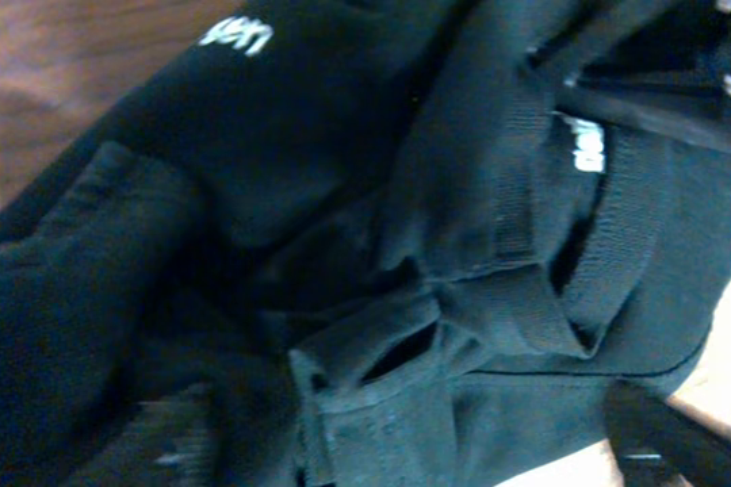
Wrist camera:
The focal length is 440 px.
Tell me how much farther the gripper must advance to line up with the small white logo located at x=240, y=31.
6.7cm.
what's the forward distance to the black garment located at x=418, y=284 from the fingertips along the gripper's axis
4.6cm.
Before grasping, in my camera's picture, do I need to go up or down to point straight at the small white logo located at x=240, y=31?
Up.
